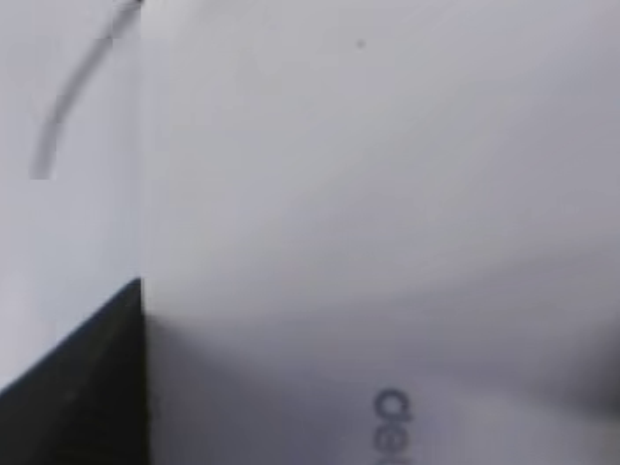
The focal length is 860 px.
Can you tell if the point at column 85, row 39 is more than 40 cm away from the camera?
No.
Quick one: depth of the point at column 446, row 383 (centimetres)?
10.5
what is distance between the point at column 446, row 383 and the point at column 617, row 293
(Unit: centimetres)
2.3
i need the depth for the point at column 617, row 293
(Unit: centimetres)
10.1
